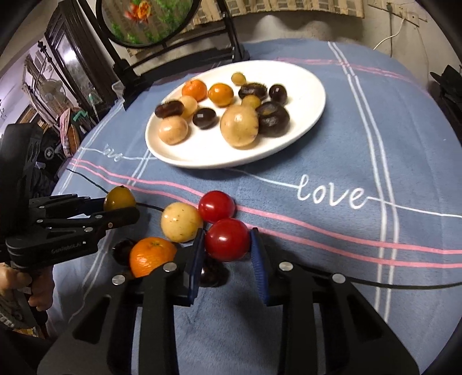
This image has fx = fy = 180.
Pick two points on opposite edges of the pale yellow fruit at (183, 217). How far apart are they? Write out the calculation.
Physical size ~ 3.7 cm
Edges: (168, 239), (192, 205)
Size in pixels = sqrt((192 - 168)**2 + (239 - 205)**2) = 42 px
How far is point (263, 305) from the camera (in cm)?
11.3
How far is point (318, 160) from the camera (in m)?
0.16
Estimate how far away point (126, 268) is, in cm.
16.3
